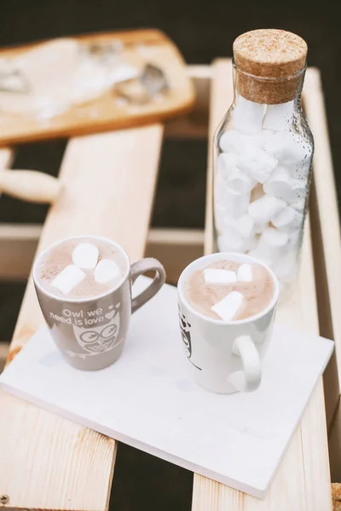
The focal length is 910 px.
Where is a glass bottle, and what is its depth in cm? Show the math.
Location: (264, 154)
Edges: (267, 31), (282, 297)
Apparent size = sqrt((282 - 267)**2 + (297 - 31)**2) = 266 px
Real size ~ 25.6 cm
Depth = focal length * real size / apparent size = 910 * 25.6 / 266 = 87.6 cm
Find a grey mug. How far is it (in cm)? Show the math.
Location: (95, 314)
Edges: (58, 348), (155, 260)
Apparent size = sqrt((155 - 58)**2 + (348 - 260)**2) = 131 px
Real size ~ 12.0 cm
Depth = focal length * real size / apparent size = 910 * 12.0 / 131 = 83.4 cm
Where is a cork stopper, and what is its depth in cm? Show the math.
Location: (269, 65)
Edges: (267, 104), (273, 29)
Apparent size = sqrt((273 - 267)**2 + (104 - 29)**2) = 75 px
Real size ~ 6.8 cm
Depth = focal length * real size / apparent size = 910 * 6.8 / 75 = 82.5 cm
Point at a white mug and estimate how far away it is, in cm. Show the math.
Location: (223, 339)
Edges: (215, 254), (232, 392)
Apparent size = sqrt((232 - 215)**2 + (392 - 254)**2) = 139 px
Real size ~ 12.1 cm
Depth = focal length * real size / apparent size = 910 * 12.1 / 139 = 79.2 cm
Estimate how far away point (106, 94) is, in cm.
127.6
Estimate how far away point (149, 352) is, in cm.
89.5
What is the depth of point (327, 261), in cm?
101.0
